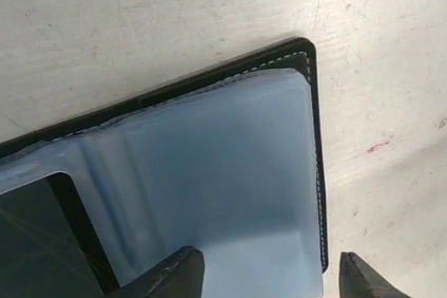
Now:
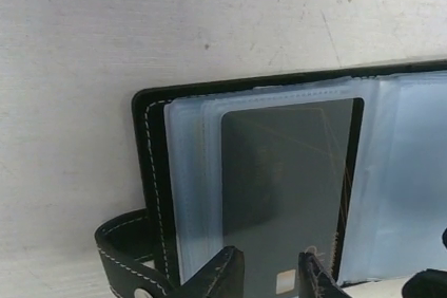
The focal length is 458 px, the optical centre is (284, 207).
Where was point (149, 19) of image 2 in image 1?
out of view
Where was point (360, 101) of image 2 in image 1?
[60, 177]
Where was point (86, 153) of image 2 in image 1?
out of view
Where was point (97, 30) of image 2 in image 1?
out of view
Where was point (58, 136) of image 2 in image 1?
out of view
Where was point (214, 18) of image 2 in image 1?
out of view
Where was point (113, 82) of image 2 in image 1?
out of view
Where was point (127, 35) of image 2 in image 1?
out of view
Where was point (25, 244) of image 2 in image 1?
out of view
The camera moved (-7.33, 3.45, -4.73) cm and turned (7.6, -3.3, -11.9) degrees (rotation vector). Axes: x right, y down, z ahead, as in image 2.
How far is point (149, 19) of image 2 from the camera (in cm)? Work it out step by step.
In image 1: out of view, so can't triangulate
Estimated depth ≈ 12.9 cm
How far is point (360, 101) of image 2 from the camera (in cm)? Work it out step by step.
In image 1: (60, 177)
Lens distortion: small
Corrected for the turn = (60, 177) rotated by (-7.6, 3.3, 11.9) degrees = (97, 196)
Disparity in x = 97 − 360 = -263 px
Pixels from centre = 97 − 284 = -187 px
Depth = (focal length × move right − pixels from centre × move ahead) / disparity = (458 × (-7.33) − (-187) × (-4.73)) / (-263) = (-3357.14 − 884.51) / (-263) = -4241.65 / (-263) = 16.1 cm
